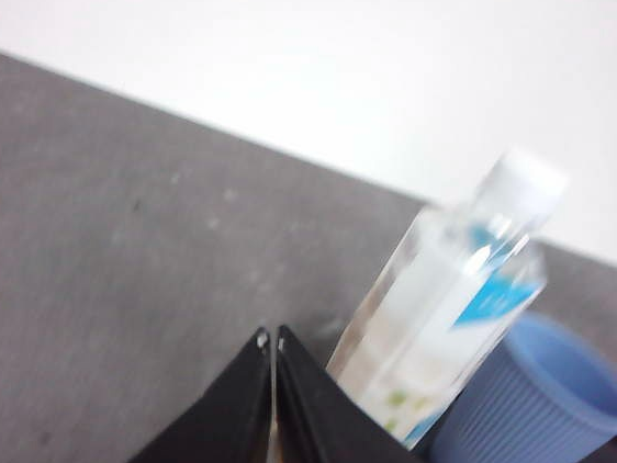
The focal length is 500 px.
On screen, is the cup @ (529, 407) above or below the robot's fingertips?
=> The cup @ (529, 407) appears below the robot's fingertips in the photo.
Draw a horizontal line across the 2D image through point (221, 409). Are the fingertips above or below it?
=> The fingertips appear above point (221, 409) in the 2D image.
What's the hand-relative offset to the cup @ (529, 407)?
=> Approximately 14.3 centimetres right, 12.6 centimetres down and 12.3 centimetres forward.
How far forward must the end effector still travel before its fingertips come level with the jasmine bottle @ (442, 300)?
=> That'd be 8.7 centimetres.
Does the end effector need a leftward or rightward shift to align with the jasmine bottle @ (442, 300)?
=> My answer: right.
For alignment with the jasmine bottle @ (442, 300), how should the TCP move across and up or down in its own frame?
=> The alignment correction needed for the jasmine bottle @ (442, 300) in the gripper's frame is 7.2 centimetres right and 3.7 centimetres down.
